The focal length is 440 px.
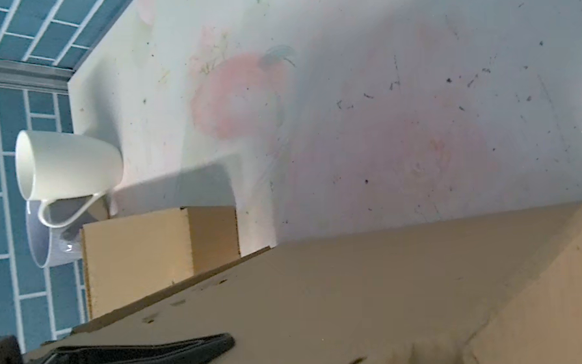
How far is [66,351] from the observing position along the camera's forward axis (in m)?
0.218

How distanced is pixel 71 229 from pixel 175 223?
0.937ft

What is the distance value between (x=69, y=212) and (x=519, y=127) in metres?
0.613

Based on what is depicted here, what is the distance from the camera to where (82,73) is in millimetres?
802

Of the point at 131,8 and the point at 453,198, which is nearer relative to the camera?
the point at 453,198

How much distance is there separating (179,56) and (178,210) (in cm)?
19.2

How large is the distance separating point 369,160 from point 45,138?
47.1 centimetres

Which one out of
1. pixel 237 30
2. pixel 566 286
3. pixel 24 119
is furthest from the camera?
pixel 24 119

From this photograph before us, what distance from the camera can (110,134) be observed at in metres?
0.724

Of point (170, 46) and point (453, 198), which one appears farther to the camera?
point (170, 46)

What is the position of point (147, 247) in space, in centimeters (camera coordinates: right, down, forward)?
(-14.3, 6.7, 50.9)

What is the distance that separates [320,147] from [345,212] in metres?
0.057

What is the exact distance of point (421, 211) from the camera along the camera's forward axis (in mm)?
294

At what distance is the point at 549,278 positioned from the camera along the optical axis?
13.6 cm

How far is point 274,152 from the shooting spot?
1.387 ft

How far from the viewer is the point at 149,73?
2.026 feet

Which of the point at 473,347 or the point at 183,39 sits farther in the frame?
the point at 183,39

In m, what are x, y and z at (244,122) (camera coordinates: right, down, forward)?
(-0.039, -0.053, 0.459)

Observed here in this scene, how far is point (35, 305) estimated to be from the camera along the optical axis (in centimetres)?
81.0

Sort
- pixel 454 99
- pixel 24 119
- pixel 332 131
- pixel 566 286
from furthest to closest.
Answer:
pixel 24 119
pixel 332 131
pixel 454 99
pixel 566 286

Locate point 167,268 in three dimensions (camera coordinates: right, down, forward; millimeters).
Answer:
(-115, 83, 475)

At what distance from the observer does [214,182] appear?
0.505 m

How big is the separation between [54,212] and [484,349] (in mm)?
661
